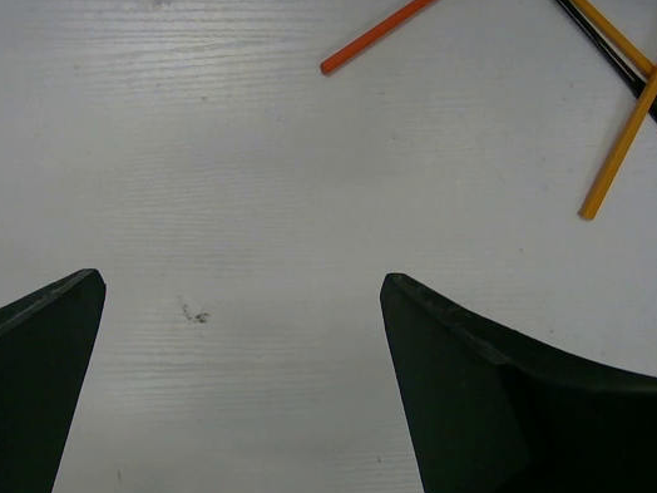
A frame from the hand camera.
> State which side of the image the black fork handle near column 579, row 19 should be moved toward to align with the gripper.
left
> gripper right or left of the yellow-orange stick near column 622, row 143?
left
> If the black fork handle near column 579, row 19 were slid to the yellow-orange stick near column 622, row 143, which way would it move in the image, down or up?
down
